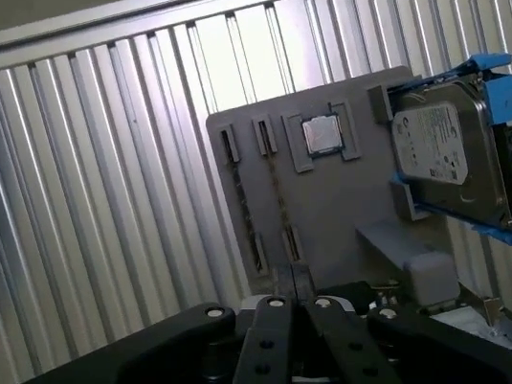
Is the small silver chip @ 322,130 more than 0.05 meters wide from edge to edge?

Nope.

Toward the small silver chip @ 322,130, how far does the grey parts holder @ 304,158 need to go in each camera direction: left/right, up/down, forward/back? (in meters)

0.016 meters to the right; 0.026 meters up; 0.005 meters back.

